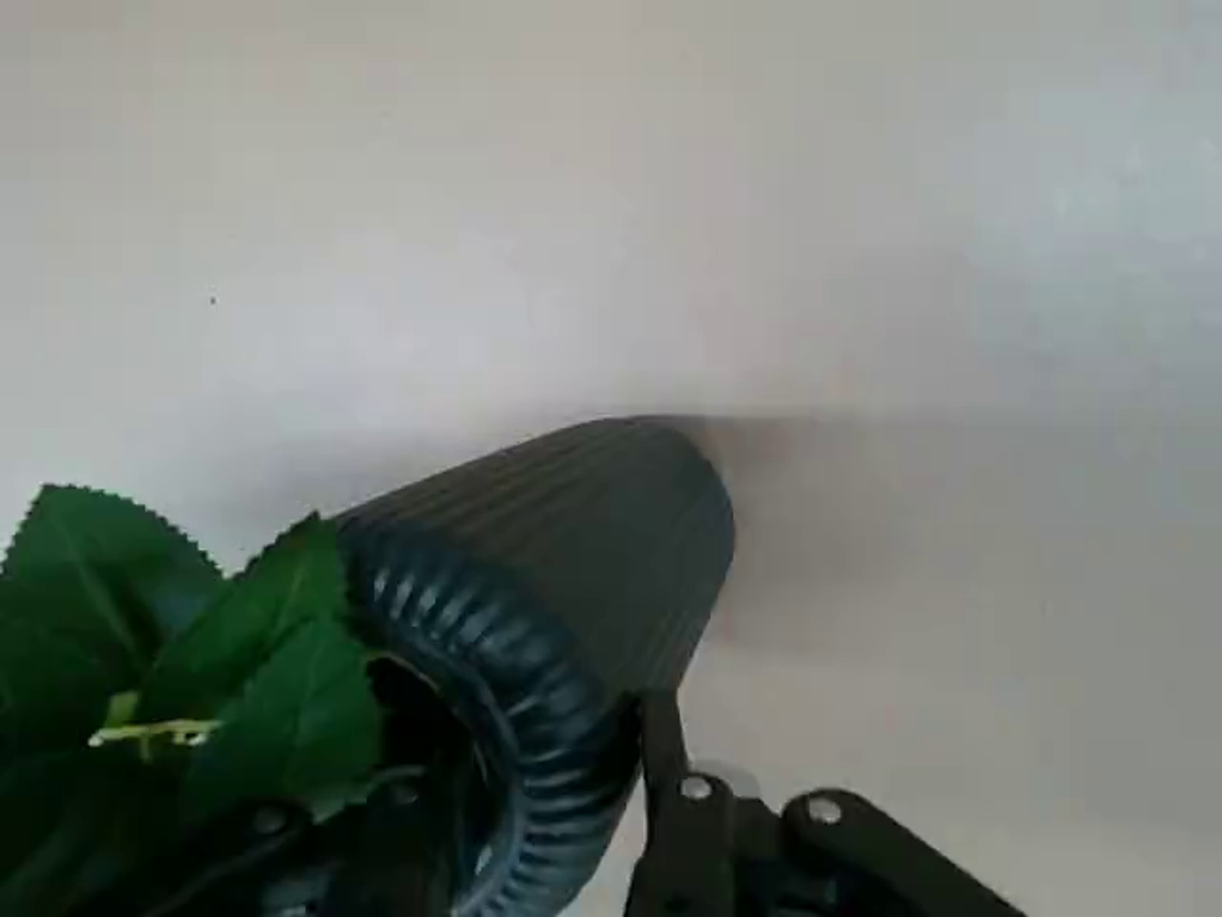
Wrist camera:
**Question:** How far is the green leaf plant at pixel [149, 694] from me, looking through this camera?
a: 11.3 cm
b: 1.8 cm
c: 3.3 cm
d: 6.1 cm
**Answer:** a

